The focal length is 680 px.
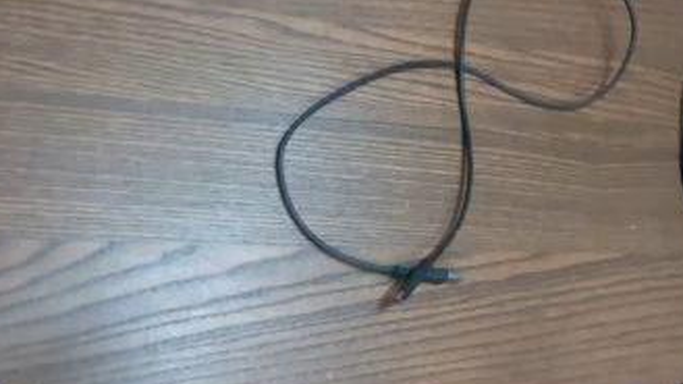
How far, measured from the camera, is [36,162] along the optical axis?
0.40m

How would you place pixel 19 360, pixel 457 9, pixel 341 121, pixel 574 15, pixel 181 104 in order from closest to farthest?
pixel 19 360 < pixel 181 104 < pixel 341 121 < pixel 457 9 < pixel 574 15

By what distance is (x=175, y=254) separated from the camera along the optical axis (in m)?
0.41

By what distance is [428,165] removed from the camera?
1.589ft

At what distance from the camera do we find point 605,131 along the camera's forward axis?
1.789 ft

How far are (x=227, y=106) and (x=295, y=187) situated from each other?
70mm

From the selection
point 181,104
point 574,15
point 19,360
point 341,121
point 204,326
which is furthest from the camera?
point 574,15

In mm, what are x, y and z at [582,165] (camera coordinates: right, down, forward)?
(190, -21, 530)

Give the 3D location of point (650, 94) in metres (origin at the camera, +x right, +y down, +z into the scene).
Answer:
(0.263, -0.083, 0.570)

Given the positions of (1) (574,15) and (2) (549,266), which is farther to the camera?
(1) (574,15)

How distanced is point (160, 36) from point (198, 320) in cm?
18.5

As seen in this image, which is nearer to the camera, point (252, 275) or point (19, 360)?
point (19, 360)

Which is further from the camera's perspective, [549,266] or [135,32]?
[549,266]

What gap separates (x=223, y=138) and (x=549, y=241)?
0.25 metres

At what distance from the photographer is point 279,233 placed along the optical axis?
43.7 centimetres

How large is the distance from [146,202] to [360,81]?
0.17 metres

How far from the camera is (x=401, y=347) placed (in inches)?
17.60

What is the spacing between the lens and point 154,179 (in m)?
0.42

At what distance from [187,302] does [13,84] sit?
0.550 feet

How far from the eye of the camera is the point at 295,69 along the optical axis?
46.7cm

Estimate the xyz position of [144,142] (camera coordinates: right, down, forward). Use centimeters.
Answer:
(-12.3, -3.1, 42.2)

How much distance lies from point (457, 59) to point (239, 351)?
10.58 inches

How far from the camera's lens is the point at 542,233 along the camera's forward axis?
50.4 centimetres
